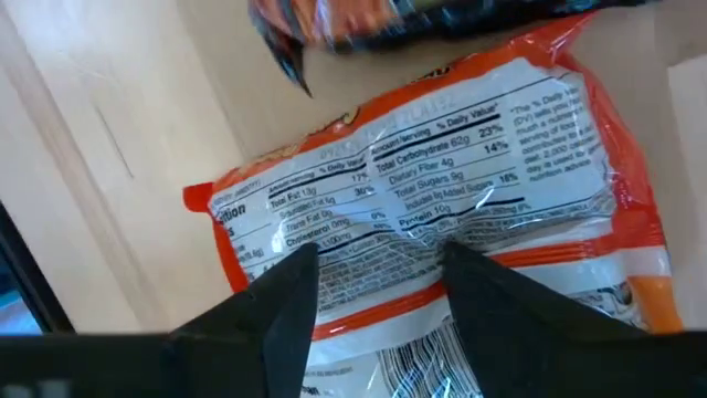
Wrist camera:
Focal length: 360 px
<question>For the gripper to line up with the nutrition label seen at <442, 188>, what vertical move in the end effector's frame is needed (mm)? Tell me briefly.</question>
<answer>Shift 24 millimetres up to line up.</answer>
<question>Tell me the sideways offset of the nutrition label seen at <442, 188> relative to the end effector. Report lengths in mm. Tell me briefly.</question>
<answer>It comes to 14 millimetres to the right.</answer>
